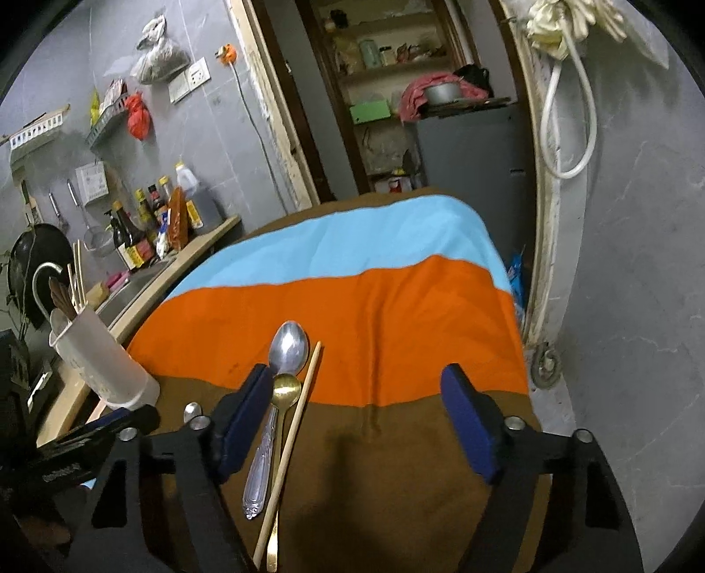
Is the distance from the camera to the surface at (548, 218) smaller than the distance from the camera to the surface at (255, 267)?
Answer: no
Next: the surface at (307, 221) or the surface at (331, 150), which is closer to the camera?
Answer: The surface at (307, 221) is nearer the lens.
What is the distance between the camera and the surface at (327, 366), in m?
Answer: It's about 0.209 m away.
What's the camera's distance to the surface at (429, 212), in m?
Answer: It's 0.338 m away.
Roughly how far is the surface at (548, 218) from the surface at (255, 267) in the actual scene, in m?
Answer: Close to 0.770 m.
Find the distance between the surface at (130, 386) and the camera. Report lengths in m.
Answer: Roughly 0.201 m from the viewpoint.
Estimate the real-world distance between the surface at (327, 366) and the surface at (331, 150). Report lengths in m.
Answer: Close to 1.857 m.
